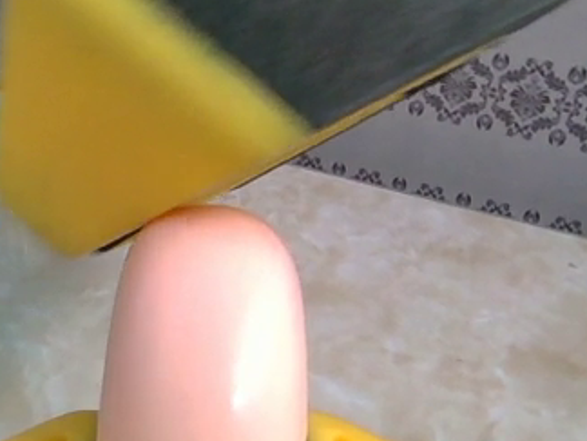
Q1. Which of the point at column 51, row 267 and the pink charging case at pixel column 202, row 407 is at the greater distance from the camera?
A1. The farther one is the point at column 51, row 267.

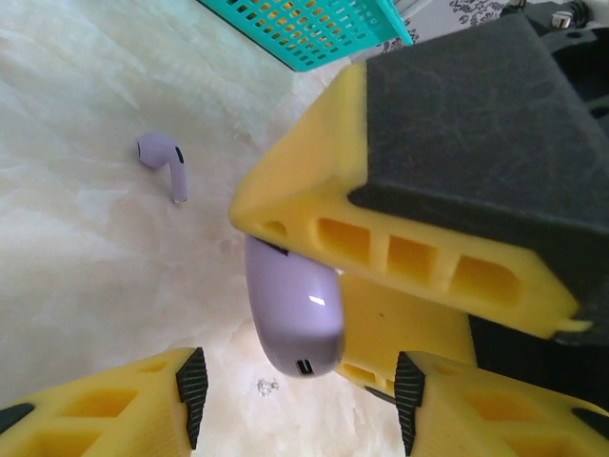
Q2. Which of the point at column 256, row 415 and the lilac case at pixel column 293, row 308 is at the greater distance from the camera?
A2. The farther one is the point at column 256, row 415.

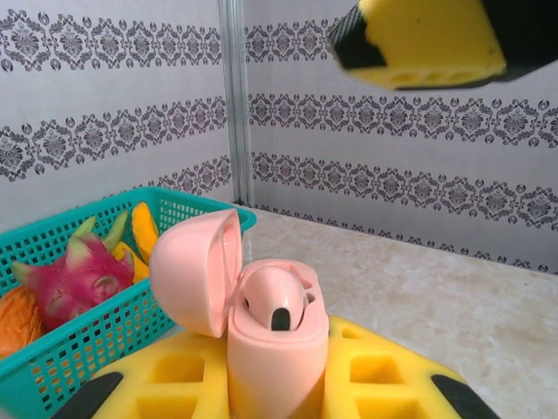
Q3. Which of the open pale-pink plastic charging case at pixel column 272, row 336 and the point at column 458, row 103 is at the greater distance from the camera?
A3. The farther one is the point at column 458, row 103.

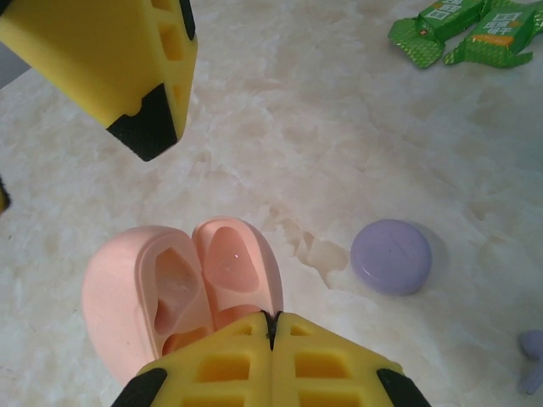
Q4. Which of the point at column 400, row 156 and the point at column 191, row 143 is at the greater distance from the camera?
A4. The farther one is the point at column 191, row 143.

